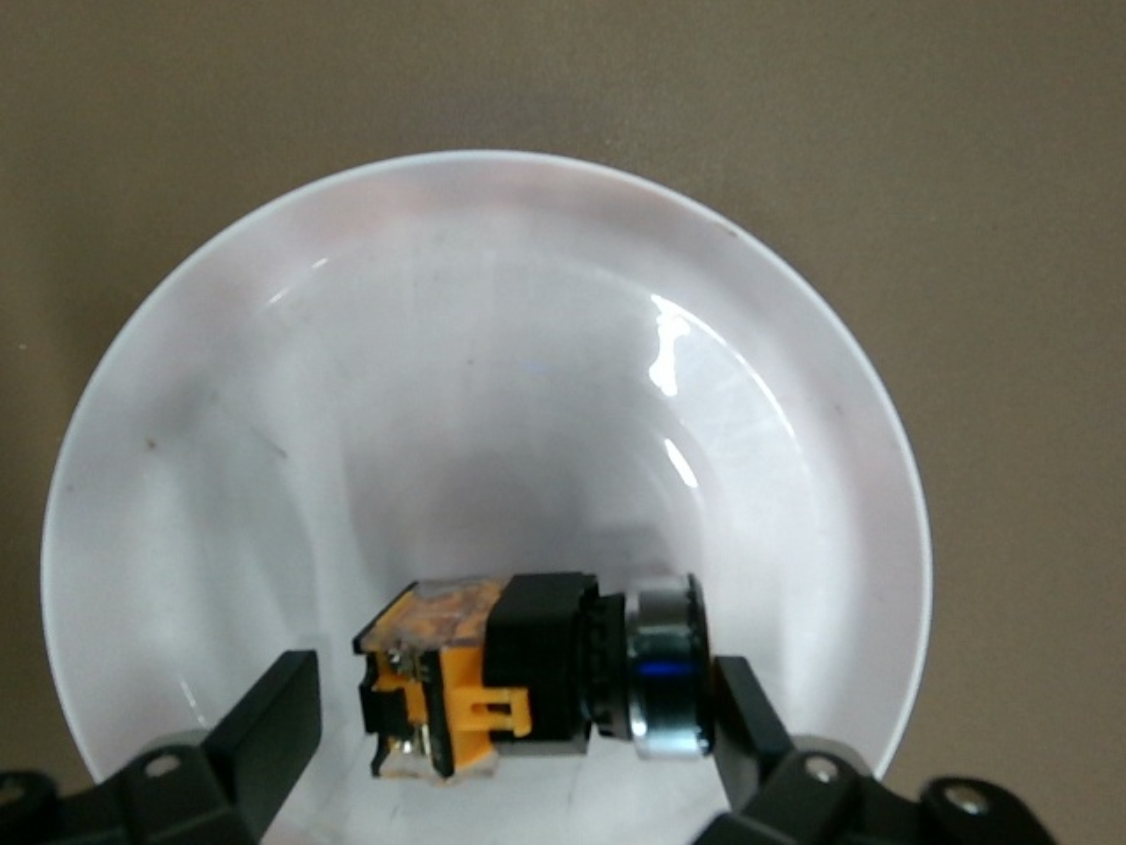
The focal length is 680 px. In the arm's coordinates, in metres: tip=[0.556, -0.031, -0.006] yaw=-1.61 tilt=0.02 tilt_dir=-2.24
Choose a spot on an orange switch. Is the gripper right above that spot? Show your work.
Orange switch: at (530, 676)
Where the gripper would land: (522, 673)
Error right in the picture ~ 0.002 m
Error up in the picture ~ 0.019 m
Picture right, in the arm's axes = (cos(yaw), sin(yaw)) = (cos(-1.61), sin(-1.61)) = (-0.039, -0.999)
Picture up, in the arm's axes = (-sin(yaw), cos(yaw)) = (0.999, -0.039)
Move = error right * picture right + error up * picture up = 0.002 * (-0.039, -0.999) + 0.019 * (0.999, -0.039) = (0.019, -0.003) m
New position = tip + move = (0.556, -0.031) + (0.019, -0.003) = (0.575, -0.034) m
Distance to move = sqrt(0.019**2 + (-0.003)**2) = 0.019 m
Lined up (within 0.02 m)? 0.019 < 0.02, so yes
